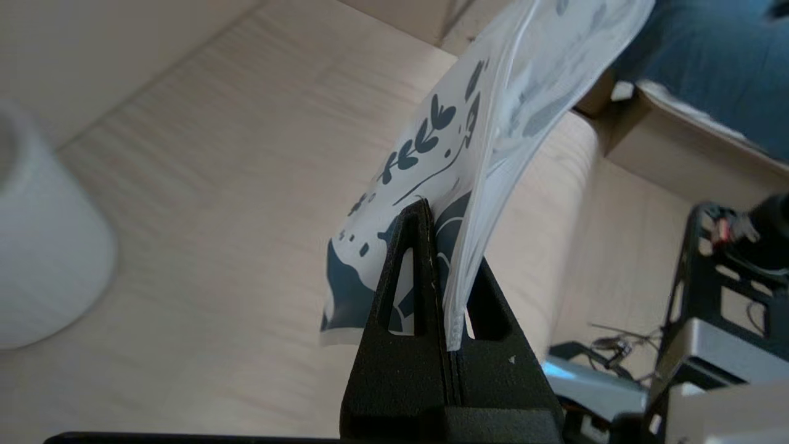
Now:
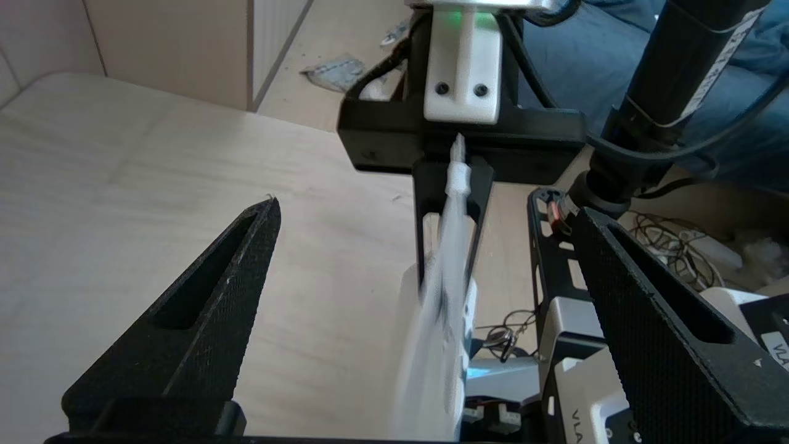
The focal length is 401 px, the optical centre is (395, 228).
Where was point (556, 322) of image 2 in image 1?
[688, 345]
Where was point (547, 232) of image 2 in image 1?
[705, 250]
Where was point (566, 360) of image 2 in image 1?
[687, 385]
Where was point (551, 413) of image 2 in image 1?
[652, 431]
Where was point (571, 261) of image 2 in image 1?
[725, 289]
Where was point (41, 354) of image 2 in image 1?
[249, 194]
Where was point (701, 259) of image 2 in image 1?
out of view
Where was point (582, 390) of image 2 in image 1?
[700, 421]
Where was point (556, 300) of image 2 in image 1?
[695, 321]
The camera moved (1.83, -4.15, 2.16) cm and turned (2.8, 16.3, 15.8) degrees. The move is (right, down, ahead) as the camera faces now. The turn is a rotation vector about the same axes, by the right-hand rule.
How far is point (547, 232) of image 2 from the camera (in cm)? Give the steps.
Match in image 1: (705, 250)
Lens distortion: small
Without the rotation = (705, 250) rotated by (-2.8, -16.3, -15.8) degrees = (551, 206)
Disparity in y = 206 - 232 = -26 px
Pixels from centre = 206 - 228 = -22 px
Depth = (focal length * move down - pixels from centre * move ahead) / disparity = (401 * (-4.15) - (-22) * 2.16) / (-26) = (-1664.15 - (-47.52)) / (-26) = -1616.63 / (-26) = 62.2 cm
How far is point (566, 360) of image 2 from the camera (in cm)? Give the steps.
Match in image 1: (687, 385)
Lens distortion: small
Without the rotation = (687, 385) rotated by (-2.8, -16.3, -15.8) degrees = (571, 322)
Disparity in y = 322 - 360 = -38 px
Pixels from centre = 322 - 228 = 94 px
Depth = (focal length * move down - pixels from centre * move ahead) / disparity = (401 * (-4.15) - 94 * 2.16) / (-38) = (-1664.15 - 203.04) / (-38) = -1867.19 / (-38) = 49.1 cm
